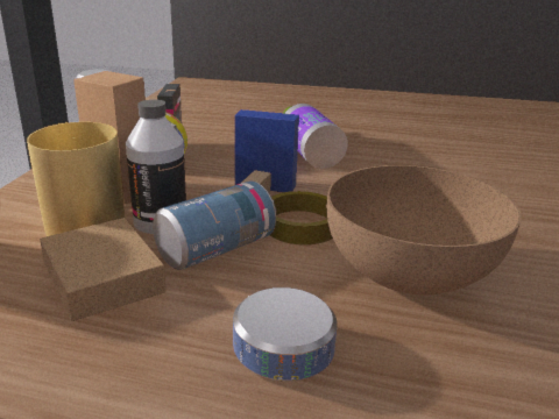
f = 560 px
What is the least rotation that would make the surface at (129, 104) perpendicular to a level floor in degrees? 0
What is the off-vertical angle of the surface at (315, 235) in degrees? 0
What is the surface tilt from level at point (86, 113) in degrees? 90
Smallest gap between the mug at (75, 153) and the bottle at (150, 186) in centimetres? 0.8
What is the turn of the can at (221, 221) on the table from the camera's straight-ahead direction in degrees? 48
